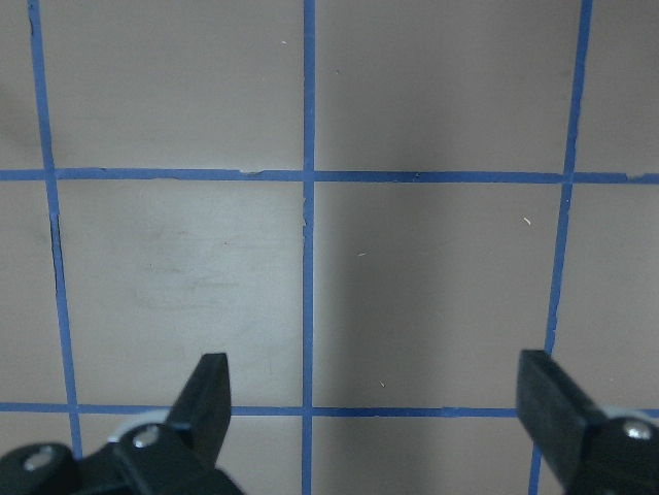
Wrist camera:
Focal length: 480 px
Range to the spot at (270, 453) (centimetres)? Round it.
Answer:
50 centimetres.
At what distance from the camera does the spot at (0, 253) appear (centimetres)? Round it.
Answer:
45 centimetres.
What's the distance to the spot at (252, 145) from the camera position (centimetres)? Round it.
Answer:
43 centimetres.
What's the length of the vector from the spot at (536, 92) to the spot at (252, 145) (centimetres)? Round it.
Answer:
26 centimetres.
In this photo, does the spot at (496, 446) lie less than 20 centimetres from the point the shot was taken from?
Answer:
No.
Distance of the spot at (43, 258) from the lens (centimetres)? Round it.
Answer:
45 centimetres.
Report the depth value at the spot at (536, 92). Give it in centimetres. Round it.
Answer:
43 centimetres.
